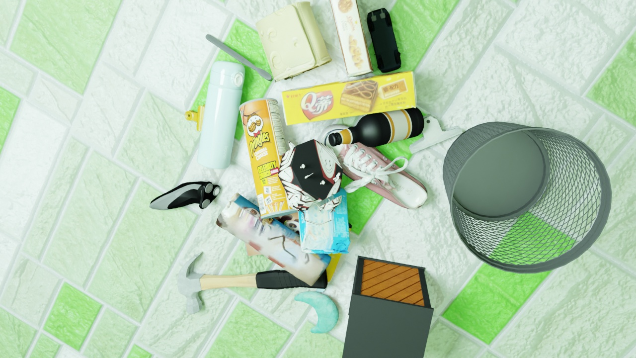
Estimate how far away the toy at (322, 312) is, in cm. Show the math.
Edges: (309, 291), (329, 331)
True size parallel to the image plane ~ 9.8 cm
Size in pixels = sqrt((329 - 309)**2 + (331 - 291)**2) = 45 px
Focal length ~ 460 px
Depth = focal length * true size / size in pixels = 460 * 9.8 / 45 = 100.2 cm
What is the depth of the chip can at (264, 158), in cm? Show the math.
Edges: (258, 98), (281, 215)
True size parallel to the image plane ~ 22.4 cm
Size in pixels = sqrt((281 - 258)**2 + (215 - 98)**2) = 119 px
Depth = focal length * true size / size in pixels = 460 * 22.4 / 119 = 86.6 cm
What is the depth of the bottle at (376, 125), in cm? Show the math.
Edges: (327, 139), (423, 120)
True size parallel to the image plane ~ 17.3 cm
Size in pixels = sqrt((423 - 327)**2 + (139 - 120)**2) = 98 px
Depth = focal length * true size / size in pixels = 460 * 17.3 / 98 = 81.2 cm
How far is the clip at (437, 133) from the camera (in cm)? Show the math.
Edges: (409, 149), (461, 128)
True size parallel to the image plane ~ 10.6 cm
Size in pixels = sqrt((461 - 409)**2 + (149 - 128)**2) = 56 px
Depth = focal length * true size / size in pixels = 460 * 10.6 / 56 = 87.1 cm
